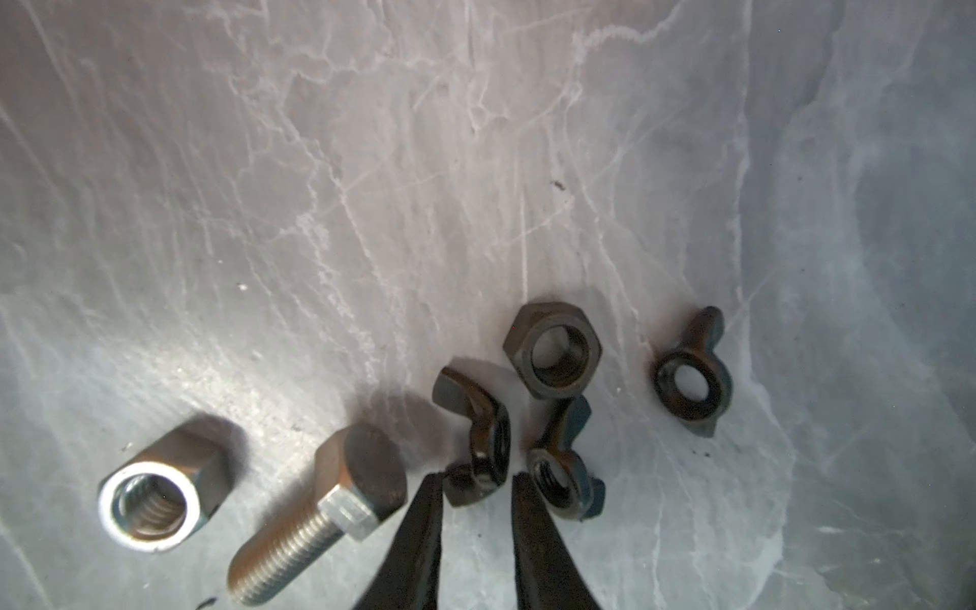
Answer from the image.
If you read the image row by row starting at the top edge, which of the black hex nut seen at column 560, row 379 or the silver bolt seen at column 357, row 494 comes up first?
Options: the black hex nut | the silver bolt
the black hex nut

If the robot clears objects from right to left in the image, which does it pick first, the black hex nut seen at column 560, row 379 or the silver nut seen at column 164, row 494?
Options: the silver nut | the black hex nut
the black hex nut

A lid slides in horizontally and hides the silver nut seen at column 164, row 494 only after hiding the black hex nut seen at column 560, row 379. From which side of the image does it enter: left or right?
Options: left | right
right

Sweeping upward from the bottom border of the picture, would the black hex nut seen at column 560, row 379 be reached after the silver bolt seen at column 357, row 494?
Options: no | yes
yes

